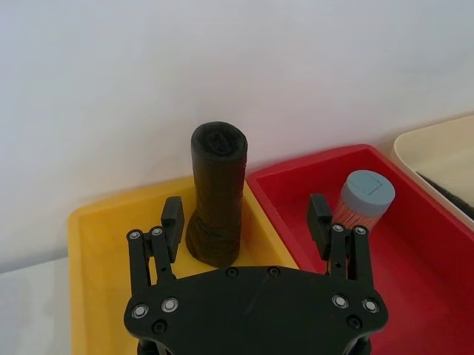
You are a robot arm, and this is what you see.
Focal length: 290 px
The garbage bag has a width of 39 millimetres.
